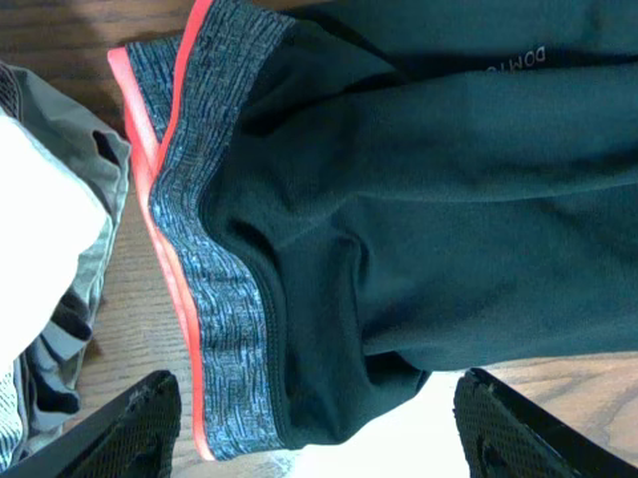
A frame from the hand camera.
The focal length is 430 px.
Operator: Range to the surface at (51,105)? (in metres)
Robot: 0.193
Operator: Which is closest to the camera between the surface at (132,444) and the surface at (342,387)?
Robot: surface at (132,444)
Operator: Say the depth of the surface at (495,56). (in metres)
Robot: 0.211
Operator: Tell me the distance from the viewpoint to the surface at (597,306). (in metres)
Robot: 0.226
Operator: Estimate the distance that separates the surface at (597,306) and the surface at (132,444). (in metres)
Robot: 0.236
Operator: Camera-to-surface at (9,19) range? (in metres)
Robot: 0.200
Operator: Estimate depth: the surface at (125,311). (in metres)
Robot: 0.228
